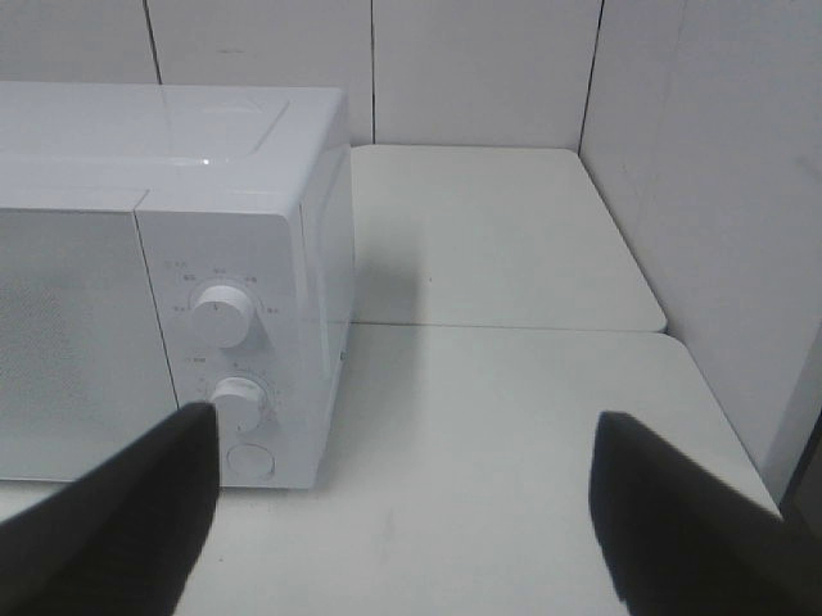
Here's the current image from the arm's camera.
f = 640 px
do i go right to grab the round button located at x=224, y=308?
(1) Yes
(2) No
2
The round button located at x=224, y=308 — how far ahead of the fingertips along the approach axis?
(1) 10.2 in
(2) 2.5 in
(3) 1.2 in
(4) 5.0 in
1
